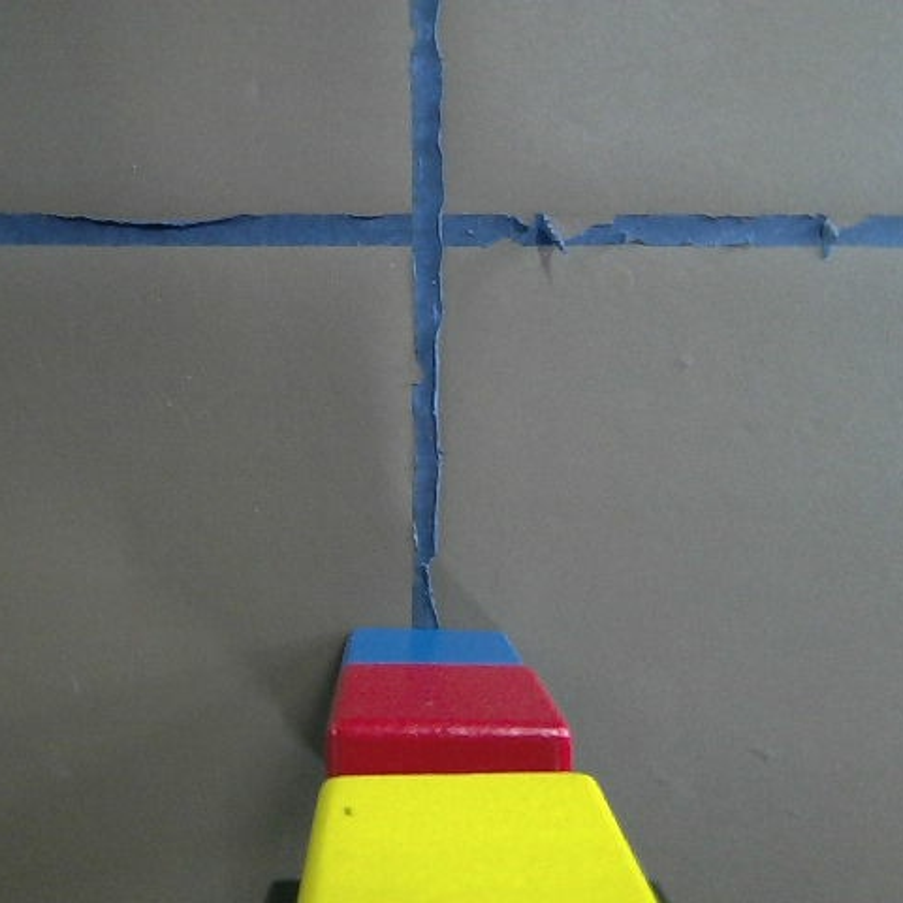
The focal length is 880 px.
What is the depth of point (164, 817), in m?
0.278
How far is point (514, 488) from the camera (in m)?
0.277
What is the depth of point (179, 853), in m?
0.278
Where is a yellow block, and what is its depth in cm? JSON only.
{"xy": [396, 838], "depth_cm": 14.7}
